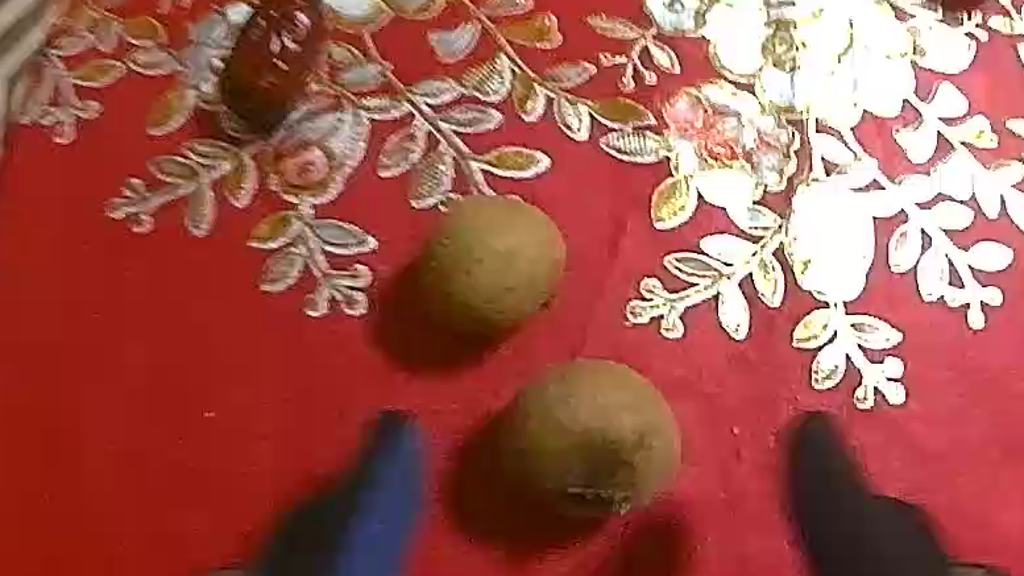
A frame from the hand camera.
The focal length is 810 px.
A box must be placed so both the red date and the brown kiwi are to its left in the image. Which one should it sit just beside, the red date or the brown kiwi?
the brown kiwi

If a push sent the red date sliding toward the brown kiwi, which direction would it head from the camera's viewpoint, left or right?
right

